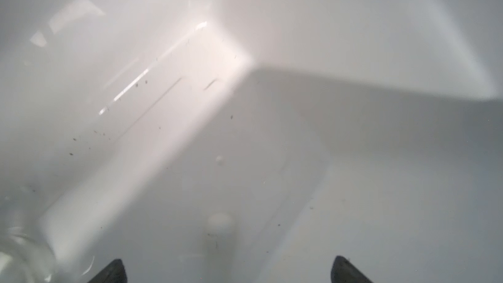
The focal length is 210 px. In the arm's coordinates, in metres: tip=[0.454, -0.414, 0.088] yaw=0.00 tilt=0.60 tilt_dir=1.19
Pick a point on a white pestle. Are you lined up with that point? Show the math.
White pestle: pixel (220, 232)
Where the gripper would land if it went straight down: (204, 226)
Error right in the image ≈ 0.013 m
Error up in the image ≈ -0.005 m
Image right, in the arm's axes = (cos(yaw), sin(yaw)) = (cos(0.00), sin(0.00)) = (1.000, 0.000)
Image up, in the arm's axes = (-sin(yaw), cos(yaw)) = (0.000, 1.000)
Move = error right × image right + error up × image up = 0.013 × (1.000, 0.000) + (-0.005) × (0.000, 1.000) = (0.013, -0.005) m
Goal = tip + move = (0.454, -0.414) + (0.013, -0.005) = (0.467, -0.419) m
Distance to move = √(0.013² + (-0.005)²) = 0.014 m
Lined up (within 0.02 m)? 0.014 < 0.02, so yes
